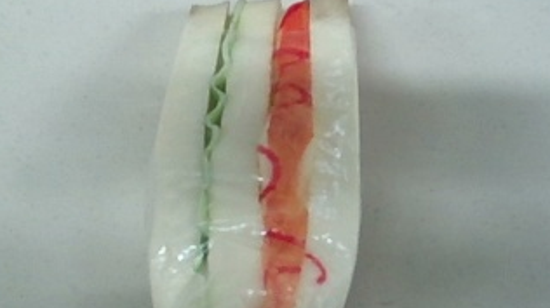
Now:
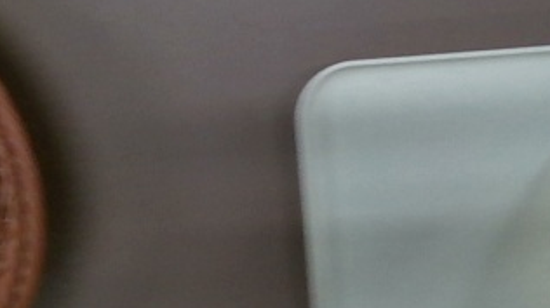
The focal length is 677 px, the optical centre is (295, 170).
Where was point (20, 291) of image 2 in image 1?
out of view
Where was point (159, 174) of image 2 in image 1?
out of view
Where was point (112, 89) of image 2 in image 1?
out of view
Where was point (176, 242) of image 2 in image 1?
out of view
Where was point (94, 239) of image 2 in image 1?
out of view
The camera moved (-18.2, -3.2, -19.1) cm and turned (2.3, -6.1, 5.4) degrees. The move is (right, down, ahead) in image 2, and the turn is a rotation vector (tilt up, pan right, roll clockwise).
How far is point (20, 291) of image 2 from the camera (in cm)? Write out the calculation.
Same point in image 1: out of view, so can't triangulate
Estimated depth ≈ 38.7 cm
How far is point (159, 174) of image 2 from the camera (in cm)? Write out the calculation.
Same point in image 1: out of view, so can't triangulate
Estimated depth ≈ 42.7 cm
